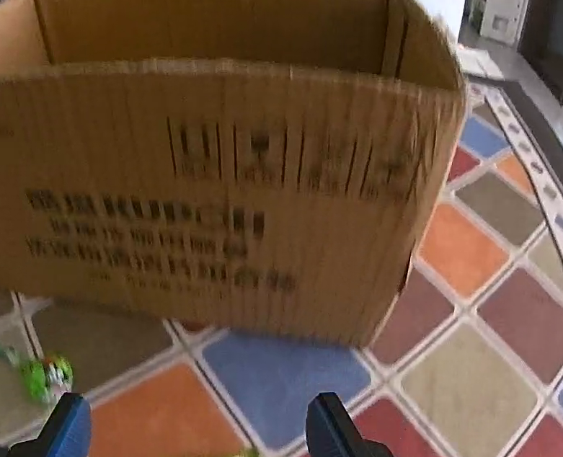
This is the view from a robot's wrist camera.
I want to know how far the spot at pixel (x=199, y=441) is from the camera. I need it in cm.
18.4 centimeters
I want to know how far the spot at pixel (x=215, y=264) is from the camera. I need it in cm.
18.5 centimeters
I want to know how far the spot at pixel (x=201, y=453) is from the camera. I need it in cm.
18.0 centimeters
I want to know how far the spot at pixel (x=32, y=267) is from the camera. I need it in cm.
20.6 centimeters
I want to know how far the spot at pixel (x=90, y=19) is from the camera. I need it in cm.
24.3 centimeters
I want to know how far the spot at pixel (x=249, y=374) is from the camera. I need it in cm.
21.1 centimeters
